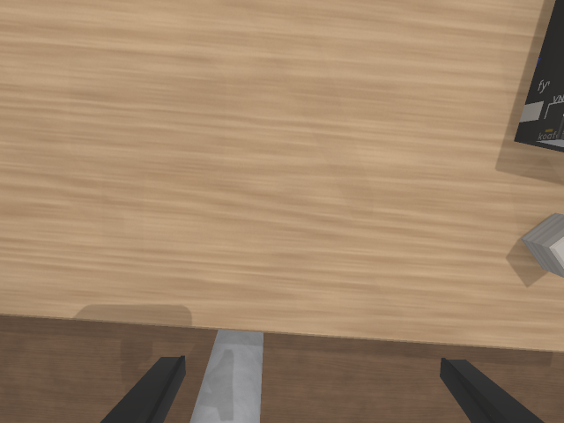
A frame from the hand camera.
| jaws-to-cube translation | right: 10.3 centimetres; up: 4.1 centimetres; forward: 2.6 centimetres |
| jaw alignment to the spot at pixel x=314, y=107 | right: 0.2 centimetres; up: 10.0 centimetres |
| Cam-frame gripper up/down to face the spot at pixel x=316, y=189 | up |
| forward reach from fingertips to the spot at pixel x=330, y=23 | 3.9 centimetres |
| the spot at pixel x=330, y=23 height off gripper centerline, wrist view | up: 13.5 centimetres |
